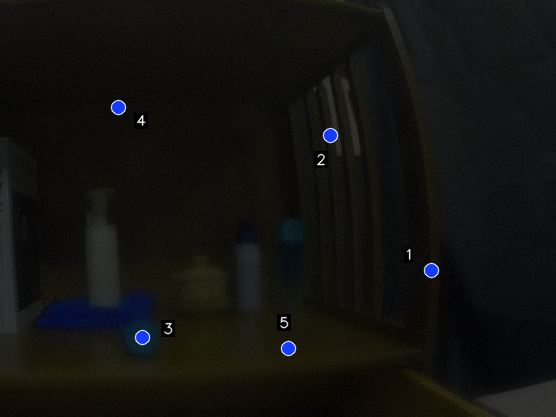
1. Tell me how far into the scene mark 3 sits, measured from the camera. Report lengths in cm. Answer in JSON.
{"answer_cm": 37.6}
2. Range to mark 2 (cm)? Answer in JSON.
{"answer_cm": 62.3}
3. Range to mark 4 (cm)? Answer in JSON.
{"answer_cm": 69.1}
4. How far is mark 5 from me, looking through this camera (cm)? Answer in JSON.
{"answer_cm": 40.9}
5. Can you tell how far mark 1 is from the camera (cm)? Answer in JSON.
{"answer_cm": 39.8}
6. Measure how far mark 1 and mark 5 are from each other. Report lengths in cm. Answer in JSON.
{"answer_cm": 15.8}
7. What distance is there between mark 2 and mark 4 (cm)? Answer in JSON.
{"answer_cm": 33.3}
